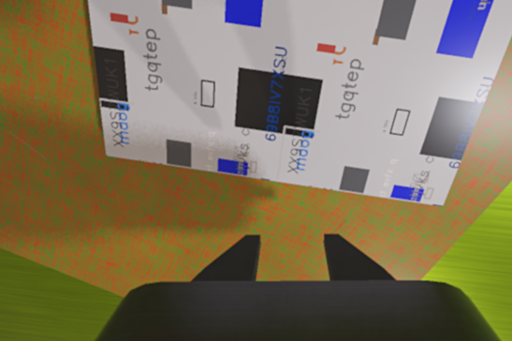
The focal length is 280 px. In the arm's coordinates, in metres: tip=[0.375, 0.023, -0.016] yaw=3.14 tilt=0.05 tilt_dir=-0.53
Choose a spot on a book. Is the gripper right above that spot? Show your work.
Book: at (303, 59)
Spot straight below the gripper: (294, 198)
Gap right in the image ~ 0.005 m
Gap up in the image ~ 0.077 m
Image right, in the arm's axes = (cos(yaw), sin(yaw)) = (cos(3.14), sin(3.14)) = (-1.000, 0.002)
Image up, in the arm's axes = (-sin(yaw), cos(yaw)) = (-0.002, -1.000)
Move = gap right * image right + gap up * image up = 0.005 * (-1.000, 0.002) + 0.077 * (-0.002, -1.000) = (-0.005, -0.077) m
Goal = tip + move = (0.375, 0.023) + (-0.005, -0.077) = (0.370, -0.054) m
Distance to move = sqrt((-0.005)**2 + (-0.077)**2) = 0.077 m
Lined up (within 0.02 m)? 0.077 >= 0.02, so no
